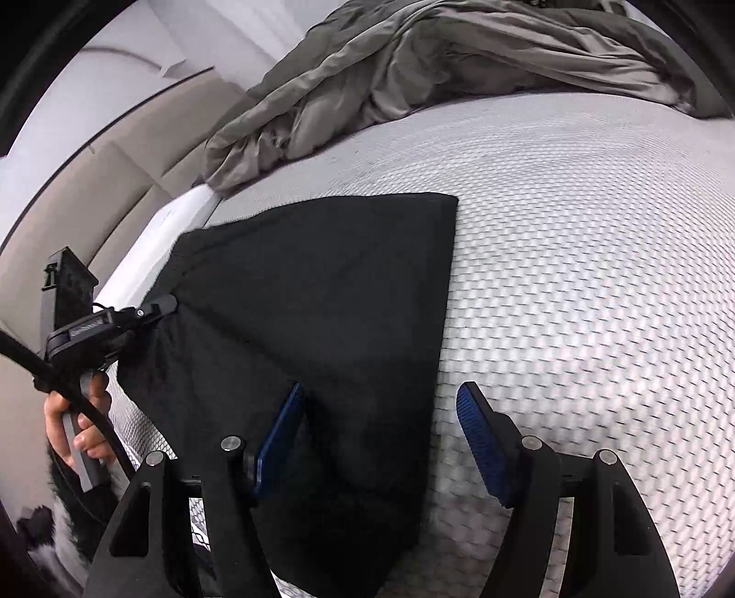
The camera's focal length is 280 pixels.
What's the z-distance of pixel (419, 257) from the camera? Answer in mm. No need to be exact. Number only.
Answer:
190
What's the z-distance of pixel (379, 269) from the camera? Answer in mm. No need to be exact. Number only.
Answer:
187
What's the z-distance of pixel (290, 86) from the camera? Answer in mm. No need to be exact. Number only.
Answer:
440
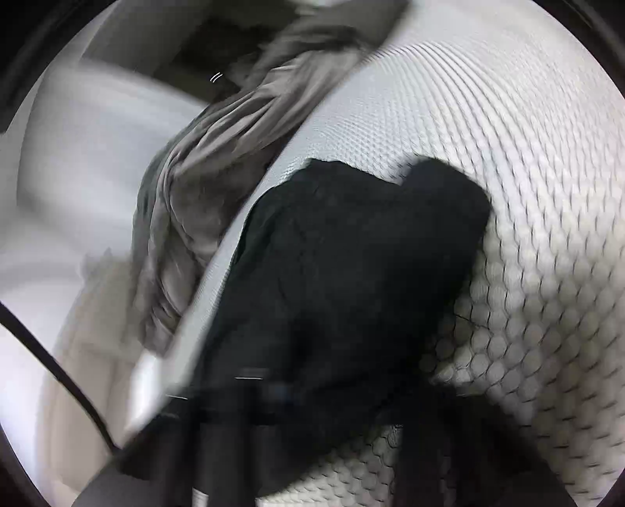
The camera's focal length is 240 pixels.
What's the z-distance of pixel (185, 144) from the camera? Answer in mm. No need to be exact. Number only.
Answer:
492
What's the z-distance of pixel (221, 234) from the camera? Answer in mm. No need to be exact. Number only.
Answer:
704
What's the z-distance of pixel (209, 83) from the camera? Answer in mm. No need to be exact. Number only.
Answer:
2487
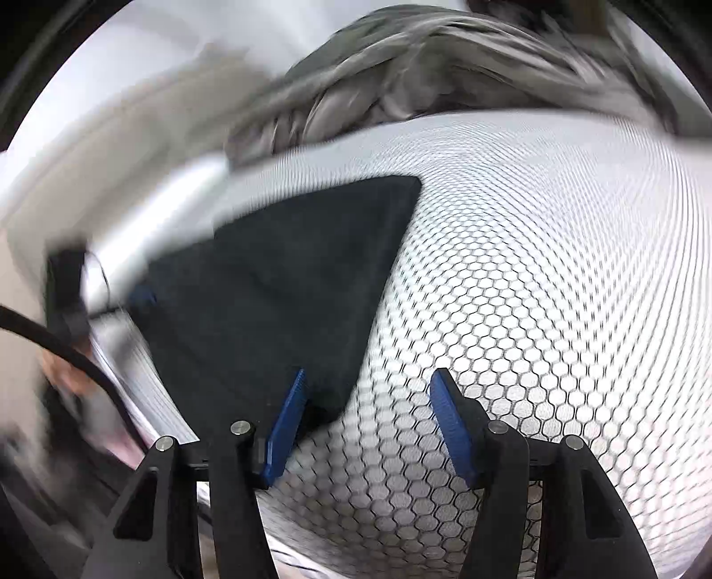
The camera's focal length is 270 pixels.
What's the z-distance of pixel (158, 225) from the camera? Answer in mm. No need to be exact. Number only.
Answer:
658
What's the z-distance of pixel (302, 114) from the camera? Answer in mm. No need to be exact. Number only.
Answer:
619
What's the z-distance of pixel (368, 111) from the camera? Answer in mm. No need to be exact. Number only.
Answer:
616
